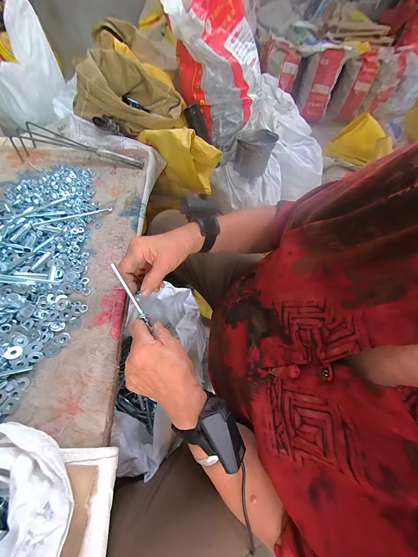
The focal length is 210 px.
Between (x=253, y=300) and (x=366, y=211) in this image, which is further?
(x=253, y=300)

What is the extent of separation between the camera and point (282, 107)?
1.140m

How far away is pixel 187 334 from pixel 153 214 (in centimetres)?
50.1

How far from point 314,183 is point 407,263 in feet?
3.409

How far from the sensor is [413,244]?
0.163 metres

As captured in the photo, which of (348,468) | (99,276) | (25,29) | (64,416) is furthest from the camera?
(25,29)

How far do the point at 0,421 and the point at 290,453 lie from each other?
34.2 centimetres

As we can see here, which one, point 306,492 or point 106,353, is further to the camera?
point 106,353

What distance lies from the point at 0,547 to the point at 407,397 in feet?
1.176

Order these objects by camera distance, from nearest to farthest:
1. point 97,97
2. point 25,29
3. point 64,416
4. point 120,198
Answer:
point 64,416 → point 120,198 → point 97,97 → point 25,29

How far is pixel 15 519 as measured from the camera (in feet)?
0.594

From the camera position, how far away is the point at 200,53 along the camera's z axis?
2.070ft

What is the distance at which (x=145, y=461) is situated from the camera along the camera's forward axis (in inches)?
12.54

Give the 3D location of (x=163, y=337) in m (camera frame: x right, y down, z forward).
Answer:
(-0.065, 0.086, 0.298)

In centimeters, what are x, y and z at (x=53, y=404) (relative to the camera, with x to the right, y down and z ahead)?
(-20.8, 16.8, 27.6)

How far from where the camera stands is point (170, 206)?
79.2 cm

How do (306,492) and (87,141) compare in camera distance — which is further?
(87,141)

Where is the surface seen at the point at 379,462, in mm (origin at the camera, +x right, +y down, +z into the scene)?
(120, 129, 145)

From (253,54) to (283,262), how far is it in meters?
0.947

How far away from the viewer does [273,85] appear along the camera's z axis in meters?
1.099

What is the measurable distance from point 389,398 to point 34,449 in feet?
1.108

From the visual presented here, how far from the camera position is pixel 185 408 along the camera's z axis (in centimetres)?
25.0

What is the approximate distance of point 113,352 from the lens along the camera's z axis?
0.317 m
